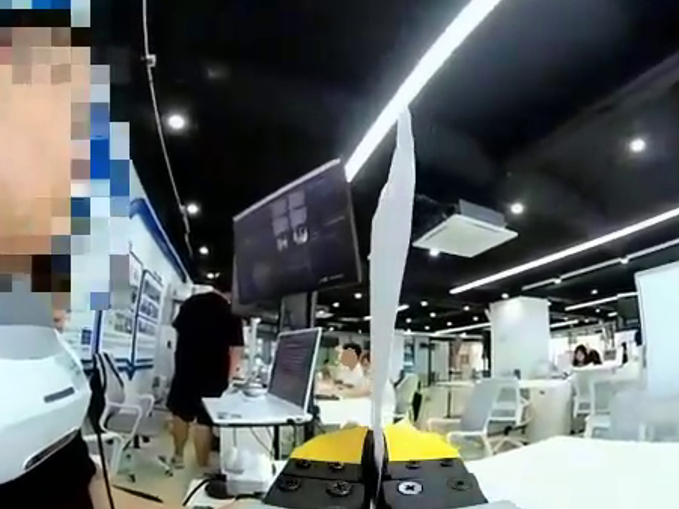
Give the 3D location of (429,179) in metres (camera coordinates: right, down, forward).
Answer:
(0.908, -0.778, 3.110)

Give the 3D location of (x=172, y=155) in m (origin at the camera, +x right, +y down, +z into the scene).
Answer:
(-1.784, -1.070, 2.933)

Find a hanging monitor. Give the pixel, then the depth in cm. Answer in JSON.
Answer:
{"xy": [294, 226], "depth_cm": 98.1}

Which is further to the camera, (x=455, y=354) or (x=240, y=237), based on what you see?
(x=455, y=354)

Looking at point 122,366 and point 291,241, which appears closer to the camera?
point 291,241

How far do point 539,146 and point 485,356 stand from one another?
10.847 feet

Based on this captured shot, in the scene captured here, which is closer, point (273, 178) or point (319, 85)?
point (319, 85)

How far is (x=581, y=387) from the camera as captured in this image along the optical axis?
8.136 ft

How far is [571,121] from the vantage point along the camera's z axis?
6.418 feet

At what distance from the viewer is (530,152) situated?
2.448m

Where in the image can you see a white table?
(676, 506)

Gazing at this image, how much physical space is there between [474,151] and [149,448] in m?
4.120

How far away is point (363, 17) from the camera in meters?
1.613

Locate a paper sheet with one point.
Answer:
(395, 250)

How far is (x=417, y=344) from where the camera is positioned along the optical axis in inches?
175.67

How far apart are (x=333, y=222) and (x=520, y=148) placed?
2428mm

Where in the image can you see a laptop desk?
(261, 405)

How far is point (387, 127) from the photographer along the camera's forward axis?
2.044 metres

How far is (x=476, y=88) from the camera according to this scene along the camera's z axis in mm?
1971

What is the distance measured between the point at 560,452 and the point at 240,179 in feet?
11.616

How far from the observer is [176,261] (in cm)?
462.3
